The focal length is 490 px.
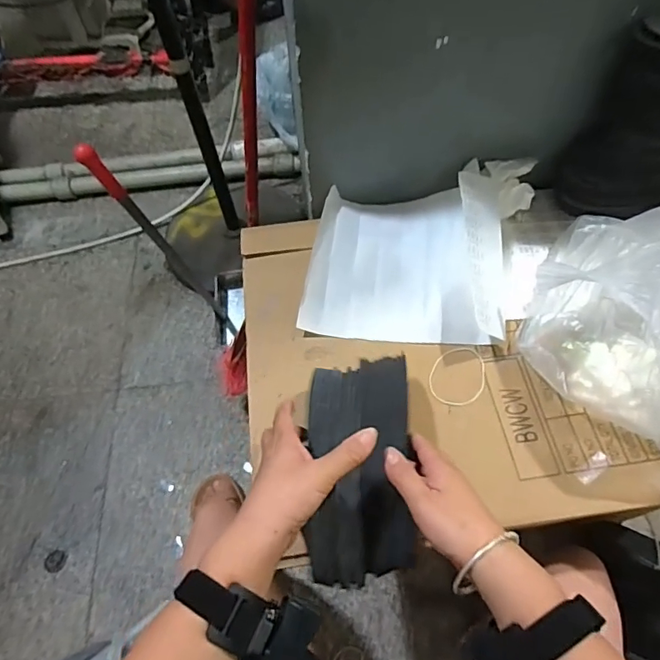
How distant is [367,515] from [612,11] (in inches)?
22.18

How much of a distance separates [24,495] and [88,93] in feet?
4.798

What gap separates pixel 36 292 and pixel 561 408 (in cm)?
134.6

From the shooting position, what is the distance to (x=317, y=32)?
503 millimetres

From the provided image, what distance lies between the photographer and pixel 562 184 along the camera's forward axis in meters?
0.658

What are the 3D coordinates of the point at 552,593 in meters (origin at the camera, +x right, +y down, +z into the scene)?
(0.144, 0.171, 0.319)

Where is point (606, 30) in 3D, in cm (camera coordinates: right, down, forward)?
(29.5, -32.0, 52.7)

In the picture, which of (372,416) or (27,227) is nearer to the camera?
(372,416)

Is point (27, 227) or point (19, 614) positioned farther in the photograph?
point (27, 227)

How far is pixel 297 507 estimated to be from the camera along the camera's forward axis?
0.354 m

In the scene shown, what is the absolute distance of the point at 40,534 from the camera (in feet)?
3.425

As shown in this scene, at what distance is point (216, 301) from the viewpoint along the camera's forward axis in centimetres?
123.2

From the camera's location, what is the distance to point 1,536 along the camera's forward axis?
41.27 inches

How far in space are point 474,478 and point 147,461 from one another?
845 mm

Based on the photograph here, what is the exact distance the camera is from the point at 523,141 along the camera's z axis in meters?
0.629

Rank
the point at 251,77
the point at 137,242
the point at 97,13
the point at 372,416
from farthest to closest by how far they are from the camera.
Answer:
the point at 97,13 > the point at 137,242 > the point at 251,77 > the point at 372,416

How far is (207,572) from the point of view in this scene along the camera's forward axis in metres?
0.326

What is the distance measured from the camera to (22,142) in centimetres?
173.7

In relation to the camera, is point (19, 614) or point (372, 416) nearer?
point (372, 416)

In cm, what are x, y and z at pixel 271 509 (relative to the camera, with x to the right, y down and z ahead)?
(-4.2, 12.7, 34.9)

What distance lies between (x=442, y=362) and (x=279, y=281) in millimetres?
229

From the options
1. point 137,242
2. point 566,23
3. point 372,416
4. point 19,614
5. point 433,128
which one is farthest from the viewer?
point 137,242

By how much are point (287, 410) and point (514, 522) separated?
0.808ft
